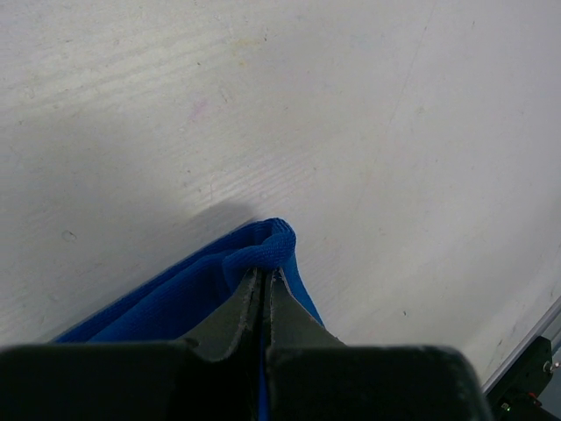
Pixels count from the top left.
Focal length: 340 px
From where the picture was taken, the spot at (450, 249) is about 27 centimetres away.
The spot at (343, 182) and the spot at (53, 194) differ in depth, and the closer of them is the spot at (53, 194).
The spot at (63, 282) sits 14 centimetres from the camera.
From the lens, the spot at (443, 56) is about 22 centimetres away.
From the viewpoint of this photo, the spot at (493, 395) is 35 centimetres away.
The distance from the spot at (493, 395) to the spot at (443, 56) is 34 centimetres.
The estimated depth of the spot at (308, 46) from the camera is 17 centimetres.
